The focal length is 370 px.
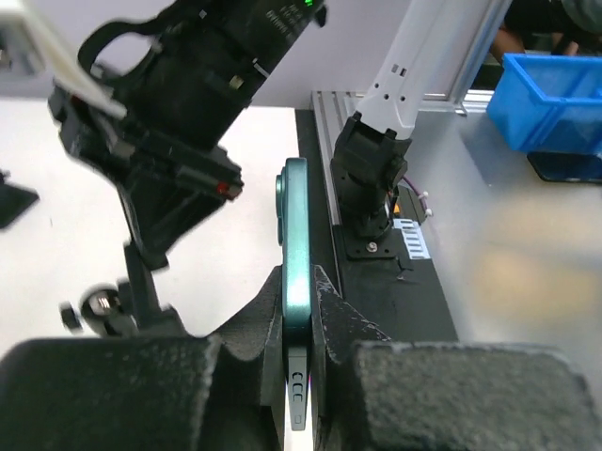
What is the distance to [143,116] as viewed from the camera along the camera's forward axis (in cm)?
18.8

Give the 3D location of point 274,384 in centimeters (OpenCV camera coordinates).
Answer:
(-0.5, 2.8, 6.7)

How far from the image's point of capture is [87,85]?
16.3cm

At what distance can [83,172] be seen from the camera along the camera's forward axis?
1.813 feet

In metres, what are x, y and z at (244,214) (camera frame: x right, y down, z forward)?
(-0.085, -0.024, 0.533)

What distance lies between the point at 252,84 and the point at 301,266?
133 mm

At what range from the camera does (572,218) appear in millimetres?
586

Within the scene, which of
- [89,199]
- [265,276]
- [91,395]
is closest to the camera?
[91,395]

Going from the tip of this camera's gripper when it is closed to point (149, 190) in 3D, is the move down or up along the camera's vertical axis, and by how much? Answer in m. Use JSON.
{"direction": "up", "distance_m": 0.042}

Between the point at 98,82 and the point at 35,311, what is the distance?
35.7 centimetres

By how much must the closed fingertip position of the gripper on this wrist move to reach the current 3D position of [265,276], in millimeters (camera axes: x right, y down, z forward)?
(-46, 41, 323)

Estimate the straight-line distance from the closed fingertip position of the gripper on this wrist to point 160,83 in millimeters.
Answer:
126

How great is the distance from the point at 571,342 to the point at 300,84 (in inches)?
24.24

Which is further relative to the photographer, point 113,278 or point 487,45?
point 487,45

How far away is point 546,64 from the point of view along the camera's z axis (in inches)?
27.23

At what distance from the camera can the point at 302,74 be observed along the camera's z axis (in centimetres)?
71.7

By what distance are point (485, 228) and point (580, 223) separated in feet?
0.55

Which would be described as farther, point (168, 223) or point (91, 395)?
point (168, 223)

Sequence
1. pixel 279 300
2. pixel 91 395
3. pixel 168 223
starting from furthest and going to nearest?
pixel 168 223 → pixel 279 300 → pixel 91 395

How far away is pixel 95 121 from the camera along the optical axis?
17.8cm

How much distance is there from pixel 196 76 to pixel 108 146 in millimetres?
56

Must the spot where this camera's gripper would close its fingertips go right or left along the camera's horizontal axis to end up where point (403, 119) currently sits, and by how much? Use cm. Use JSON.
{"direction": "right", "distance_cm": 11.5}

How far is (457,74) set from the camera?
73.1cm

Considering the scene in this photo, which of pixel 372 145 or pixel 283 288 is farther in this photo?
pixel 372 145

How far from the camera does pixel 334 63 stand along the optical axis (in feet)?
2.31

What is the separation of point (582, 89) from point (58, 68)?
3.001 feet

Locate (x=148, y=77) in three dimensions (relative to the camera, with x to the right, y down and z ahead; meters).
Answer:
(-0.081, -0.081, 0.192)
